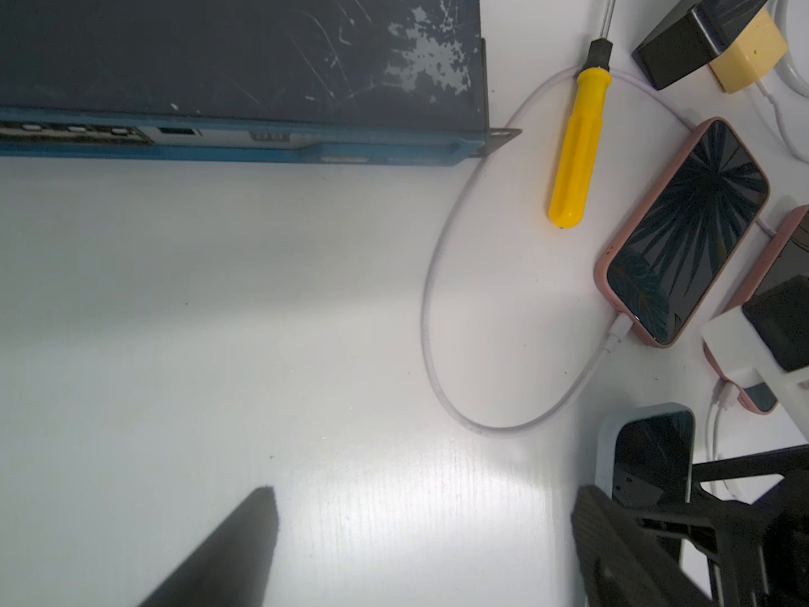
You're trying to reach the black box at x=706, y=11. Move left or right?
right
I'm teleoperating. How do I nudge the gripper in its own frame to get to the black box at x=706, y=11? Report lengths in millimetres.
Using the gripper's own axes, the move from the fingertips to the black box at x=706, y=11 is 162 mm to the right, 120 mm up and 198 mm forward.
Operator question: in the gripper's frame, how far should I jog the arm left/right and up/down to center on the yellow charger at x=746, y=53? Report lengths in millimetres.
It's 221 mm to the right and 102 mm up in the gripper's frame.
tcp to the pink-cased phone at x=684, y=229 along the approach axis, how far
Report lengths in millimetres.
180 mm or so.
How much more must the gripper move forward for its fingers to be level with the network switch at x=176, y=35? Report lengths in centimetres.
10.2 cm.
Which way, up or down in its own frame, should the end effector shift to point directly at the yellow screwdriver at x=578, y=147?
Shift up.
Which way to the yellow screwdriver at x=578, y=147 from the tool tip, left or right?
Hmm, right.
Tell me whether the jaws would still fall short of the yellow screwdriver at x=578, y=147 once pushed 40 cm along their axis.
no
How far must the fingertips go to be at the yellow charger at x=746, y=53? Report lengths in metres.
roughly 0.339 m
